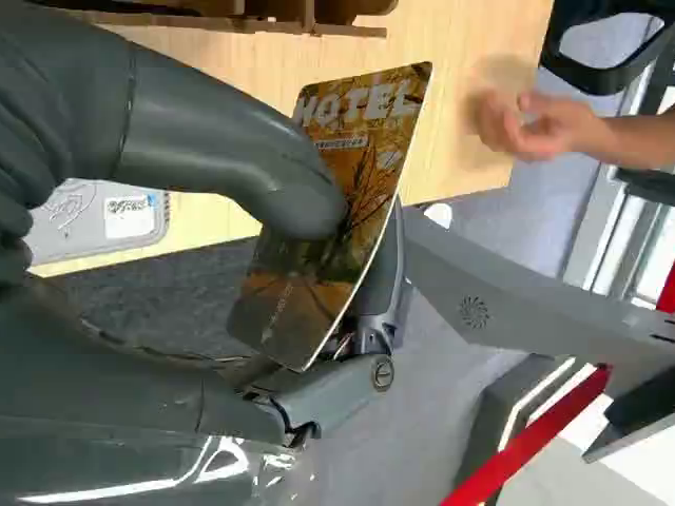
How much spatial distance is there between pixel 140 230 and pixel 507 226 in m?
2.328

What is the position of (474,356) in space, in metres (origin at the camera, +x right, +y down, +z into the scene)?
(0.827, 0.629, 2.740)

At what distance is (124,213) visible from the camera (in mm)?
244

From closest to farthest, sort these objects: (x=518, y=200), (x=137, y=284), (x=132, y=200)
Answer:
1. (x=132, y=200)
2. (x=137, y=284)
3. (x=518, y=200)

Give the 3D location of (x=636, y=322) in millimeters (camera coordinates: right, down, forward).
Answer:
(679, 157, 1016)

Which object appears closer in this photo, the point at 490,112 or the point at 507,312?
the point at 490,112

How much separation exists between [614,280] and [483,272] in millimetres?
3500

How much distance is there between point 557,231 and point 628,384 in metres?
2.066

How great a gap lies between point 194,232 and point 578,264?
334.4cm

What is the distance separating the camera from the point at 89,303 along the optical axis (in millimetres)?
1056

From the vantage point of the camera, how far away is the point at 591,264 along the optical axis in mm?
3096

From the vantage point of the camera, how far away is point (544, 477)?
287.2cm

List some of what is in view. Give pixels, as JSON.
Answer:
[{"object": "hotel card", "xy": [361, 218]}]

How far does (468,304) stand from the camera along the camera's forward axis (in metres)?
1.251

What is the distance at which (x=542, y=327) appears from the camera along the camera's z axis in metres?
1.105

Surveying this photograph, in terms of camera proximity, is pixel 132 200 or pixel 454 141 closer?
pixel 132 200

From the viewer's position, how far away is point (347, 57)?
340mm

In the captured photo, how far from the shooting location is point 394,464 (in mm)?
2551
